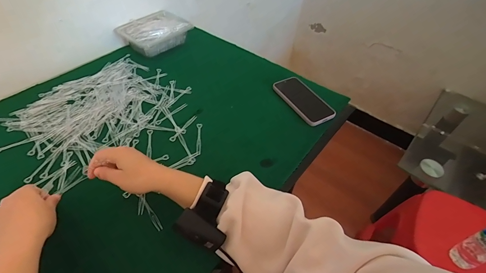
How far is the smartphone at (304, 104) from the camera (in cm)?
64.8
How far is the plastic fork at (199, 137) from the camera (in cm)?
56.4
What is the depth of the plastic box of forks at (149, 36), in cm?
77.5
